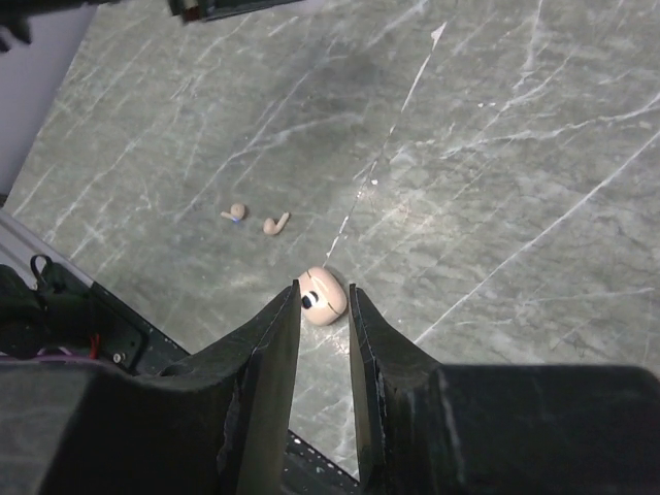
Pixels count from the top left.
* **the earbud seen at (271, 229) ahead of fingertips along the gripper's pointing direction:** 20.3 cm
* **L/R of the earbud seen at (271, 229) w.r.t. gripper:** Left
